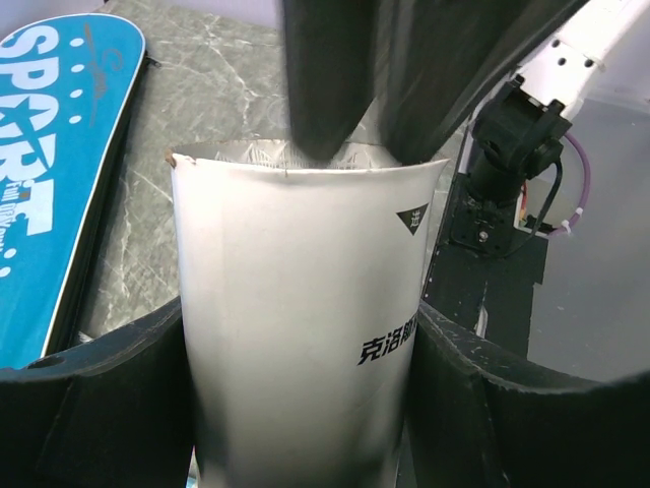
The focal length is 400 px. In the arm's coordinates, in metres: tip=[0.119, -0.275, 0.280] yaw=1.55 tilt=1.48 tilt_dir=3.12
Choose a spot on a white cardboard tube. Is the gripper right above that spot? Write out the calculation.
White cardboard tube: pixel (301, 261)
Where the gripper would land: (309, 424)
Offset right in the image: about 0.001 m
Offset up in the image: about -0.030 m, ignoring height (the point only appears above the landing spot because of the viewpoint)
Image right, in the arm's axes = (cos(yaw), sin(yaw)) = (cos(1.55), sin(1.55)) = (0.021, 1.000)
Image up, in the arm's axes = (-sin(yaw), cos(yaw)) = (-1.000, 0.021)
Move = offset right * image right + offset up * image up = 0.001 * (0.021, 1.000) + (-0.030) * (-1.000, 0.021) = (0.030, 0.000) m
New position = tip + move = (0.119, -0.275) + (0.030, 0.000) = (0.149, -0.275) m
Distance to move = sqrt(0.030^2 + 0.000^2) = 0.030 m
Lined up (within 0.02 m)? 0.030 >= 0.02, so no
